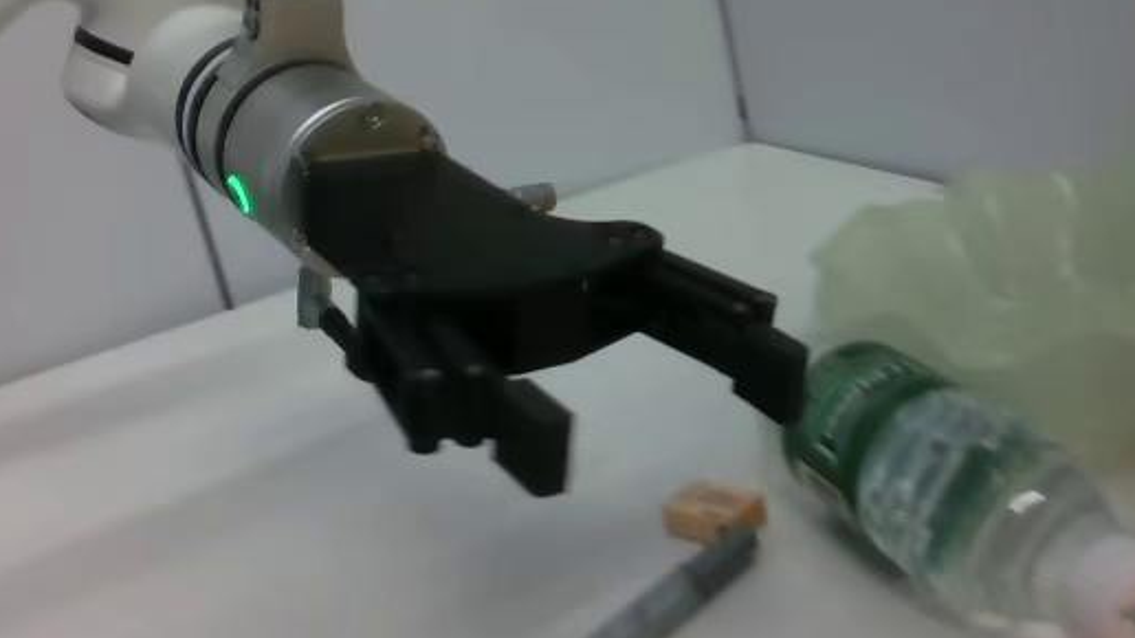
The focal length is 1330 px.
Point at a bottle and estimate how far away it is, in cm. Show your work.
Location: (966, 476)
Opposite edges: (934, 600), (1040, 436)
Span in pixels = √((1040 - 934)² + (600 - 436)²) = 195 px
Actual span ≈ 5.9 cm
Distance from the camera = focal length × actual span / span in pixels = 1330 × 5.9 / 195 = 40.2 cm
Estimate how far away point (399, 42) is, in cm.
92.3
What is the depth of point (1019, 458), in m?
0.384
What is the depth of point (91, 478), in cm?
66.4
